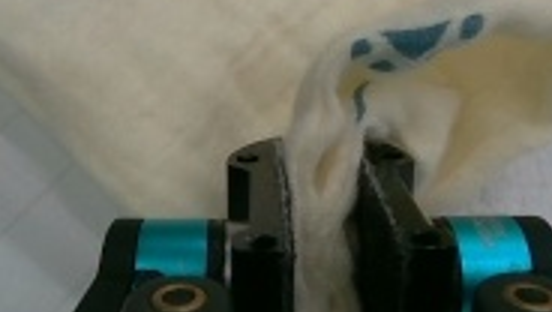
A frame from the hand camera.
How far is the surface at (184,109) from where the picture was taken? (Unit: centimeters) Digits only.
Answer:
9.7
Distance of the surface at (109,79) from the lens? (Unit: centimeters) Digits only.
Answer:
9.9
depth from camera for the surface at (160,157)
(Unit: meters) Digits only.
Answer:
0.097
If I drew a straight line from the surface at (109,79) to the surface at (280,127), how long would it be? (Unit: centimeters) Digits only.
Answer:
2.7
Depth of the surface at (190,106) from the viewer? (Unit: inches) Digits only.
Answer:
3.8
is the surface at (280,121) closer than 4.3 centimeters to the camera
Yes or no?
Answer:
no
